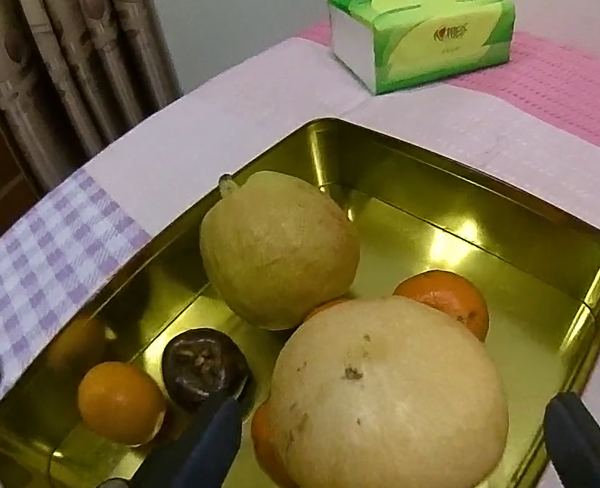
Find the distance between the point at (363, 136) and the camera. Answer in mm.
=> 229 millimetres.
what is distance of the point at (217, 472) to the camera
Answer in mm.
=> 91 millimetres.
Can you tell how far the point at (392, 283) is from the camera in mm?
=> 219 millimetres.
Please report the distance between the lens and the point at (215, 159). Answer in mm.
=> 323 millimetres.
Estimate the camera's range to the point at (595, 167). Answer in mm.
=> 251 millimetres.
Is the point at (353, 390) located more distant from the camera compared to the point at (71, 34)?
=> No.
Measure how far the point at (595, 167) and the point at (215, 159) are from each other. Answer in mm.
=> 268 millimetres.
Could you tell me how far apart the point at (71, 34) and the point at (217, 472) really are in mm?
=> 1065 millimetres.
